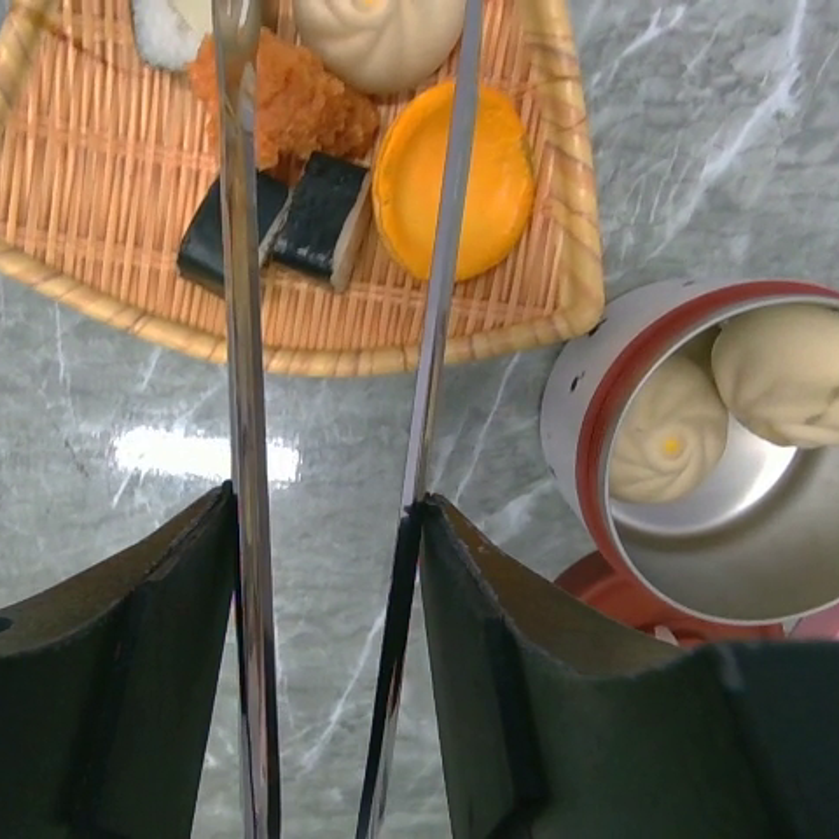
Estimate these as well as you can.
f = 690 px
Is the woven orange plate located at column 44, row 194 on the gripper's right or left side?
left
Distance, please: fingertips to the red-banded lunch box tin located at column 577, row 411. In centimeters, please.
approx. 11.9 centimeters
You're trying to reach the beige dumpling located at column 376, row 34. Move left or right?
right
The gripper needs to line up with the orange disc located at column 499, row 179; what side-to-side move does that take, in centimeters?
right by 5.3 centimeters
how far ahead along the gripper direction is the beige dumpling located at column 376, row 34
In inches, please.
approx. 5.9 inches
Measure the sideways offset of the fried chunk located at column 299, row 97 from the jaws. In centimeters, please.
left by 1.4 centimeters
